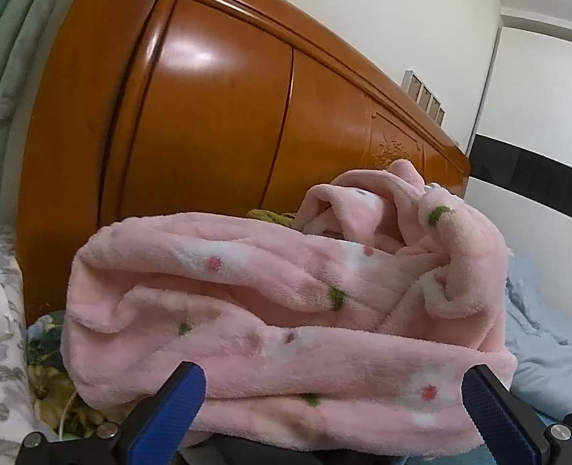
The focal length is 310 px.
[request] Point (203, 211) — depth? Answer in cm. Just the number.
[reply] 50
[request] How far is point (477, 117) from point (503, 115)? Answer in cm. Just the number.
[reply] 19
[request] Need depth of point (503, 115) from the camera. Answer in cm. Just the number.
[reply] 153
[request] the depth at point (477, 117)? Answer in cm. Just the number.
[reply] 160
